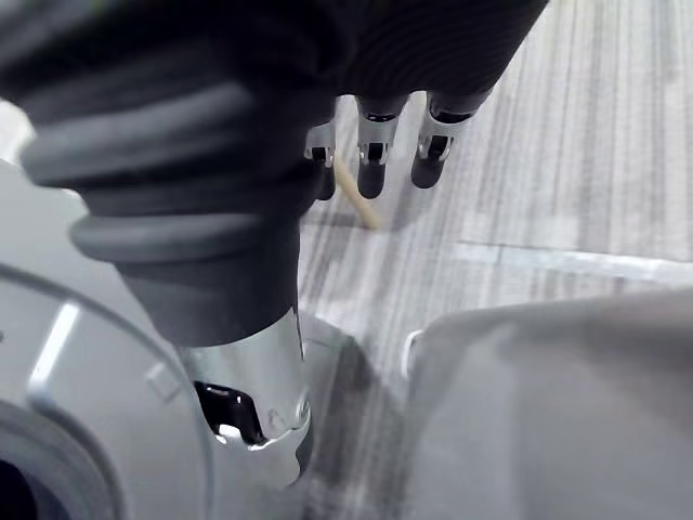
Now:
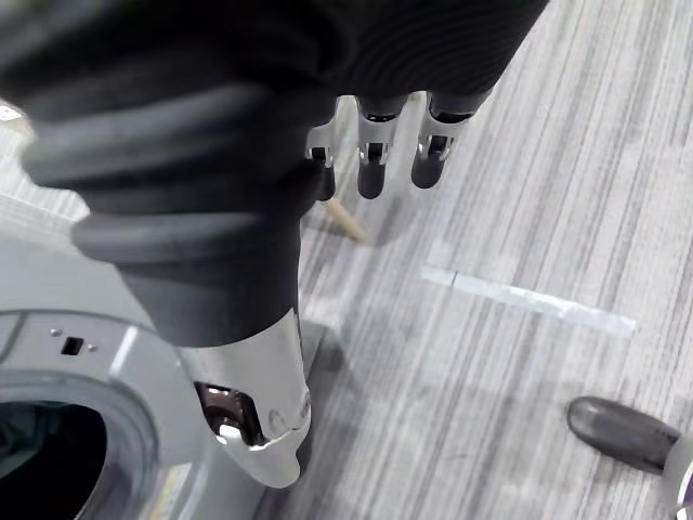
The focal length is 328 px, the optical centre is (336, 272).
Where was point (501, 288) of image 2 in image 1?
[564, 256]
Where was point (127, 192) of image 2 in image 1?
on the gripper
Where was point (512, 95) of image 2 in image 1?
[524, 57]
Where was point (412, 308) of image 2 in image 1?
[452, 296]
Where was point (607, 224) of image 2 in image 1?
[672, 167]
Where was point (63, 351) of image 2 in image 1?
out of view
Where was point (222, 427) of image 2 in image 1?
on the gripper
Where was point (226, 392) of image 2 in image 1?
on the gripper
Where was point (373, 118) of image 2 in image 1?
on the gripper
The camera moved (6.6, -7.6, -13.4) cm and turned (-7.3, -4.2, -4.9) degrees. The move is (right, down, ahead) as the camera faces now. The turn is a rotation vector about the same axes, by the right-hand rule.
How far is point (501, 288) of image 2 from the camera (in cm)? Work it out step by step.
Match in image 1: (564, 256)
Lens distortion: small
Corrected for the turn = (564, 256) rotated by (7.3, 4.2, 4.9) degrees = (607, 234)
Parallax in x = 607 − 501 = 106 px
Pixels from centre = 607 − 336 = 271 px
Depth = (focal length × move right − pixels from centre × move ahead) ÷ parallax = (328 × 6.6 − 271 × (-13.4)) ÷ 106 = (2164.8 − (-3631.4)) ÷ 106 = 5796.2 ÷ 106 = 54.7 cm
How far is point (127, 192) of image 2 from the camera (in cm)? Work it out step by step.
Match in image 1: it moves with the camera, so can't triangulate
Estimated depth ≈ 4.5 cm
